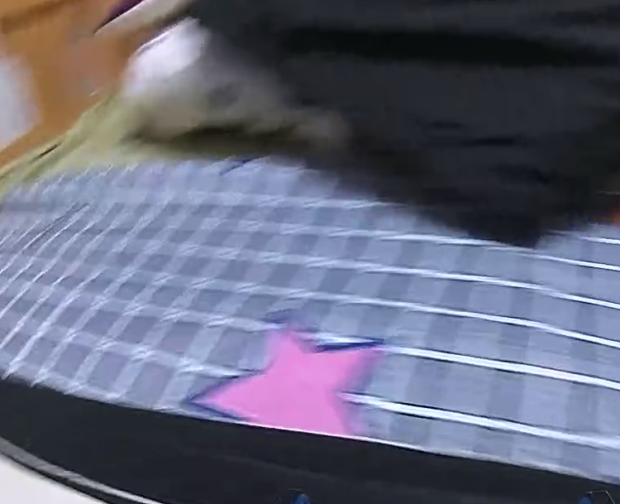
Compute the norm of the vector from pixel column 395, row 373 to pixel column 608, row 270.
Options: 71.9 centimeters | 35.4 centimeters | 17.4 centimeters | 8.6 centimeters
17.4 centimeters
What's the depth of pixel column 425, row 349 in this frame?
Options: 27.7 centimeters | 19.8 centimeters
27.7 centimeters
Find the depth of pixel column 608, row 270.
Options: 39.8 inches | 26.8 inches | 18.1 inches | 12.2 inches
12.2 inches
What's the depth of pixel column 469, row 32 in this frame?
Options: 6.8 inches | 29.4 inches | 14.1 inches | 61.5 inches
14.1 inches
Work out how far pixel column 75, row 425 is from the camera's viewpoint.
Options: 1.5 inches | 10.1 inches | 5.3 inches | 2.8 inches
10.1 inches
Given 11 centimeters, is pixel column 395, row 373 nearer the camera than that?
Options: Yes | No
No
